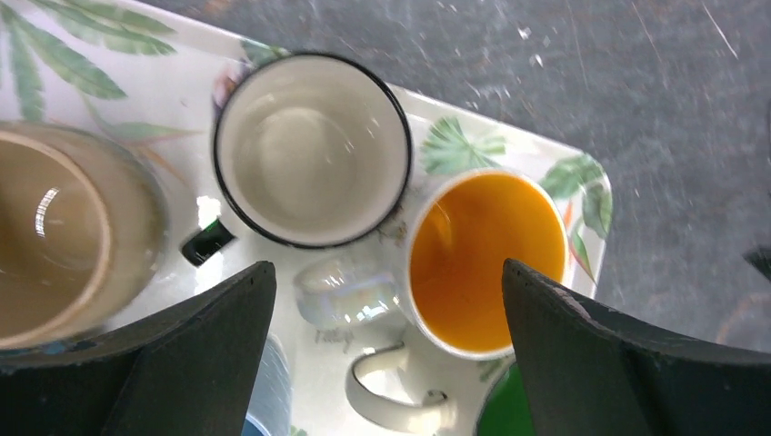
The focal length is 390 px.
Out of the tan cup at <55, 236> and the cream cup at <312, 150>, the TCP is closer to the cream cup.
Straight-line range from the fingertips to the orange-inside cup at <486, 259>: 114 millimeters.
